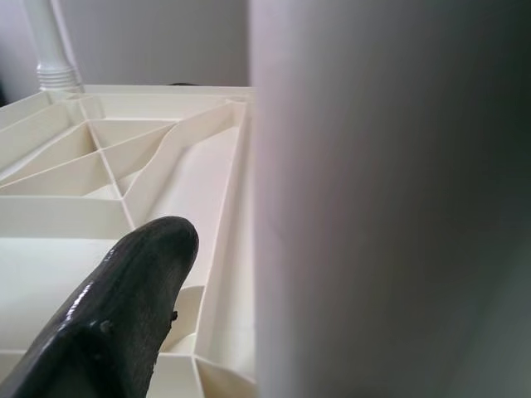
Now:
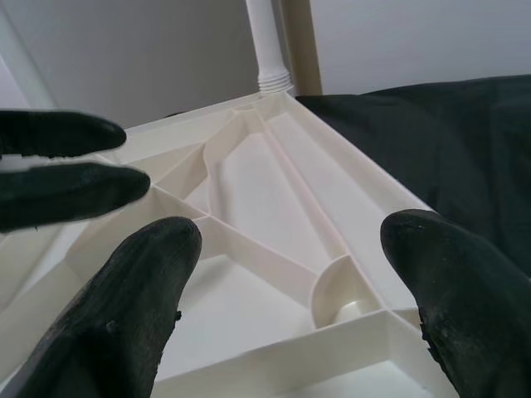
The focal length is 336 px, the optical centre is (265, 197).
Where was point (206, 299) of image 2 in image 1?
hidden
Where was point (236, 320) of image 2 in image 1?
hidden
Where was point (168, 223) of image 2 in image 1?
on the gripper
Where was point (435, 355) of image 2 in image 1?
on the gripper
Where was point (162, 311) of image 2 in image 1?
on the gripper
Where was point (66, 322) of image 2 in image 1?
on the gripper
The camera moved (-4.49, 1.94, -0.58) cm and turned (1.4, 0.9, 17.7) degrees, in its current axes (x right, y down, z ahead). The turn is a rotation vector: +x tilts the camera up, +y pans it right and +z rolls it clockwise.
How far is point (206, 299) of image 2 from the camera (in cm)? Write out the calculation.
Same point in image 1: hidden, so can't triangulate
Depth ≈ 18.9 cm
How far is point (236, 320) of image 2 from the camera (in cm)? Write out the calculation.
Same point in image 1: hidden, so can't triangulate
Depth ≈ 16.9 cm
